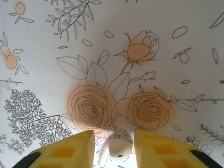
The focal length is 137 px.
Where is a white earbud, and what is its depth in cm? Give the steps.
Location: (118, 148)
Edge pixels: (109, 140), (117, 160)
Apparent size = sqrt((117 - 109)^2 + (160 - 140)^2) = 22 px
True size ≈ 1.5 cm
Distance from the camera = focal length * true size / apparent size = 137 * 1.5 / 22 = 9.3 cm
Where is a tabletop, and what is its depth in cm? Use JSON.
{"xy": [105, 52], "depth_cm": 8.7}
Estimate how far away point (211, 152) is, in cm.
8.3
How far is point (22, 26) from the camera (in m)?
0.101
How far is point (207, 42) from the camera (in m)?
0.070
